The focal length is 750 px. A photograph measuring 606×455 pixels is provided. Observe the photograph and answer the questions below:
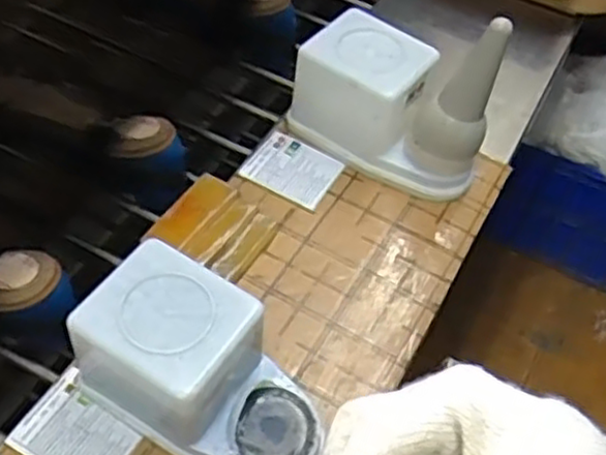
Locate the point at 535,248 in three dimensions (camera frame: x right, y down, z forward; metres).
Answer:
(0.521, 0.048, 1.695)

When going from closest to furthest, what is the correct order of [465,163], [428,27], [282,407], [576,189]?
[282,407]
[465,163]
[428,27]
[576,189]

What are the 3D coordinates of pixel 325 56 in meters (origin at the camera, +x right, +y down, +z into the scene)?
(0.021, -0.162, 0.716)

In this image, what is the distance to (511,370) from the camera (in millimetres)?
1622

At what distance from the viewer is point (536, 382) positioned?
64.45 inches

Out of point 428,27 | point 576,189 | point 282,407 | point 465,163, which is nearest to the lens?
point 282,407

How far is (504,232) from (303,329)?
1119 millimetres

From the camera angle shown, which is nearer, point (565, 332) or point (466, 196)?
point (466, 196)

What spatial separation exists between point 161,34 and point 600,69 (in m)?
0.939

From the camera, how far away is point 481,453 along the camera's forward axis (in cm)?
27.3

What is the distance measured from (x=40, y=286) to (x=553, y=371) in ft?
4.201

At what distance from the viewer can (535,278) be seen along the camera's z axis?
5.589ft

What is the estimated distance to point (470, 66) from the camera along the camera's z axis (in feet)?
2.188

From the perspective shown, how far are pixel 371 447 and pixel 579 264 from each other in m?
1.536

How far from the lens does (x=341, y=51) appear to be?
2.371ft

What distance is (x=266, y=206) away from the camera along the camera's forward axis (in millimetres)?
738

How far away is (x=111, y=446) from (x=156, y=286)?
5.26 inches

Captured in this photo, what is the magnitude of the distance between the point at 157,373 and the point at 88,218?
65.0 cm

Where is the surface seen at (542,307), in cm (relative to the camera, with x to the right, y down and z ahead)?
(52.0, 17.4, 163.9)

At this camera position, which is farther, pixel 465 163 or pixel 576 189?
pixel 576 189

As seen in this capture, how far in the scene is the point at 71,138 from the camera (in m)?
0.728

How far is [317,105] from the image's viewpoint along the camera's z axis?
75.7cm

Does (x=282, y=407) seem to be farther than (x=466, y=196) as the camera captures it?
No
